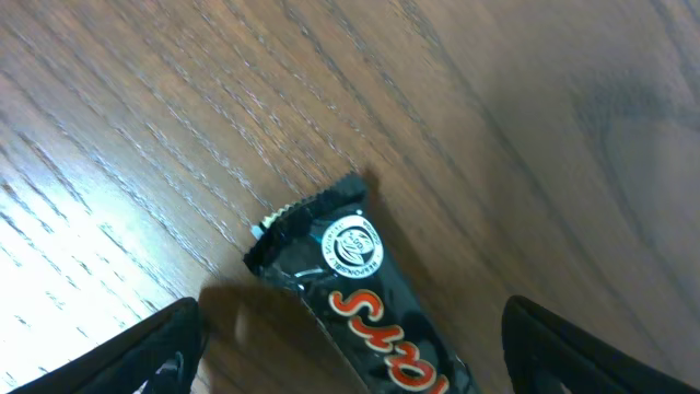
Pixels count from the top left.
the surface at (54, 23) observed depth: 95 mm.
the surface at (371, 27) observed depth: 109 mm.
the surface at (78, 126) observed depth: 96 mm.
the surface at (426, 166) observed depth: 111 mm.
the surface at (543, 27) observed depth: 118 mm.
